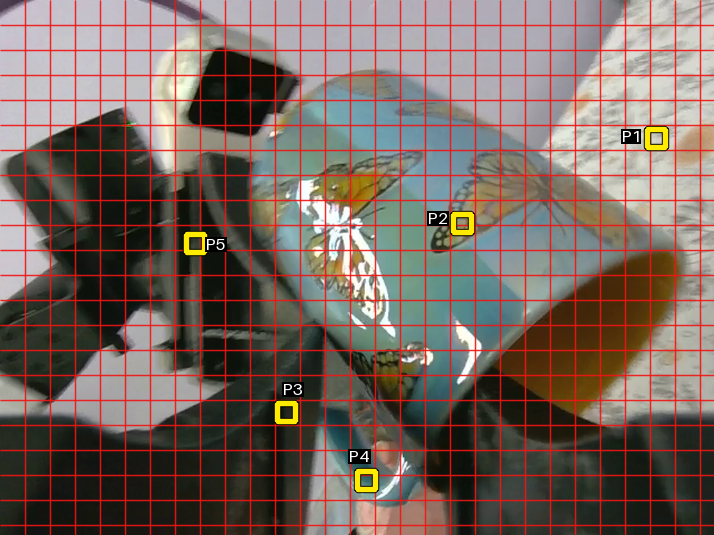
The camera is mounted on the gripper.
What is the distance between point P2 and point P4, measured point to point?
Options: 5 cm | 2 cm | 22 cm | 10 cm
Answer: 10 cm
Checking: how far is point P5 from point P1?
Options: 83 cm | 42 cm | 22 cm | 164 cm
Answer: 42 cm
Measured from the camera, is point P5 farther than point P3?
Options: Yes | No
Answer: Yes
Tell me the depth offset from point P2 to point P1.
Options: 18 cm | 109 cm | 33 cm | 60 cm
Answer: 33 cm
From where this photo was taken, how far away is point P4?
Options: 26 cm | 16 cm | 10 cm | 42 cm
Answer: 16 cm
